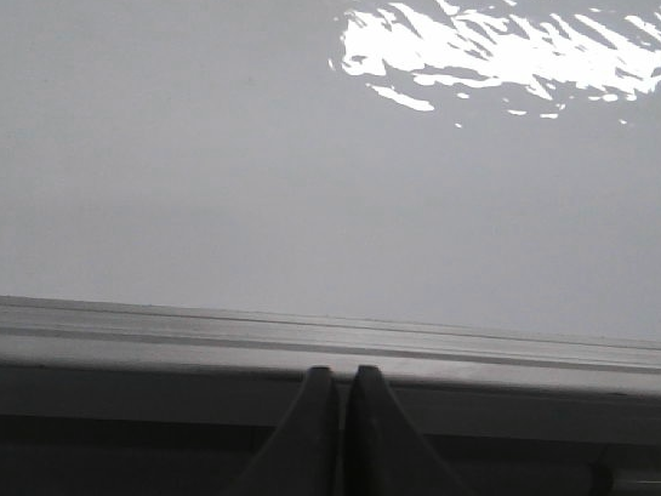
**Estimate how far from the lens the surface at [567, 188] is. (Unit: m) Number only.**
0.203

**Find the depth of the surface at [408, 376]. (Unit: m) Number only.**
0.178

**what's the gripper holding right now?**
Nothing

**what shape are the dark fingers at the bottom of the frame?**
Tapered, narrowing toward the tips

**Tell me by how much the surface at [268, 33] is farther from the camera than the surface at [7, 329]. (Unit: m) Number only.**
0.031

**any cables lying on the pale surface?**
No, there are no cables on it.

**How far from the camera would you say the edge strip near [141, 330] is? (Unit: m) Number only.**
0.173

